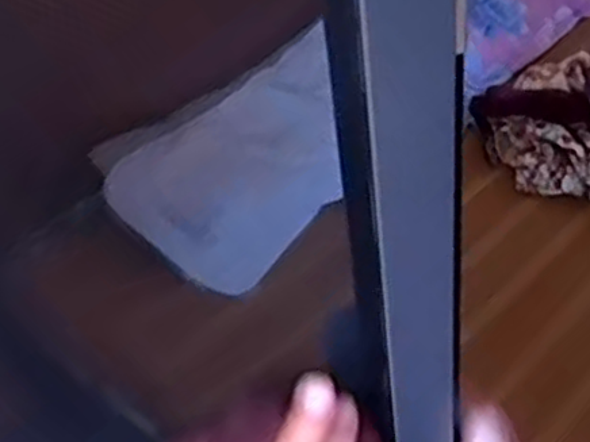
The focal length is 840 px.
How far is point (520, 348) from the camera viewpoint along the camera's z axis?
1.55m

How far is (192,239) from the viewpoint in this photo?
1524mm

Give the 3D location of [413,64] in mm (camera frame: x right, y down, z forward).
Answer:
(36, -47, 254)

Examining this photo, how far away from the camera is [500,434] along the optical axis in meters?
0.44

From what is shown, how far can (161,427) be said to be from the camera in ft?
4.29

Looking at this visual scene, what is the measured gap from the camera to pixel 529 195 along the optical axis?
151.7cm

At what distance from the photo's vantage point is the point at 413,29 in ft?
0.81

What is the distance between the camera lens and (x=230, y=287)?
1.50 meters

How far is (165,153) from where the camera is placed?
1528 mm

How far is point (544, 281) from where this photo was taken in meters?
1.52
